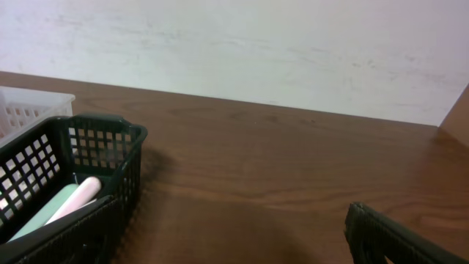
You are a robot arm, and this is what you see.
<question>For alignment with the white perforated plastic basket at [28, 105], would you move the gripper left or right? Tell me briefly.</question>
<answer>Easy: left.</answer>
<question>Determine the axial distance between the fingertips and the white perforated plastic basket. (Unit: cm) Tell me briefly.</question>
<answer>25.0 cm more.</answer>
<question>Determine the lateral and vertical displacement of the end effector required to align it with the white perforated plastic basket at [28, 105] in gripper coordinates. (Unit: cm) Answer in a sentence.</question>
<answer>Move the gripper 29.6 cm to the left and 3.7 cm down.</answer>
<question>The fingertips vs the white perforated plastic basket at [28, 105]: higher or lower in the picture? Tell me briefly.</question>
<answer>In the picture, the fingertips appear lower than the white perforated plastic basket at [28, 105].</answer>
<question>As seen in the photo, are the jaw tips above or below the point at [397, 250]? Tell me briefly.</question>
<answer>In the photo, the jaw tips are above the point at [397, 250].</answer>
